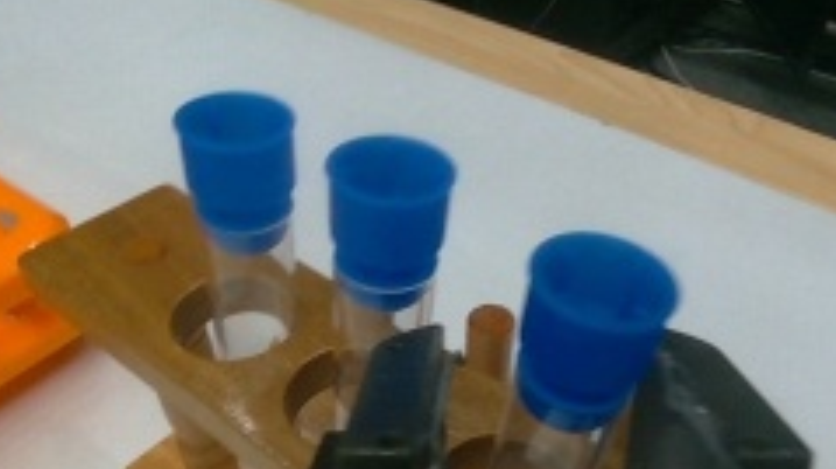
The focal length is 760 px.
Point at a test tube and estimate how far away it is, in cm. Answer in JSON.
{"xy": [390, 173], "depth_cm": 9.9}
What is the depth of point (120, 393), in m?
0.233
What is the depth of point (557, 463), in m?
0.083
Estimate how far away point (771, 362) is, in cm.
24.7
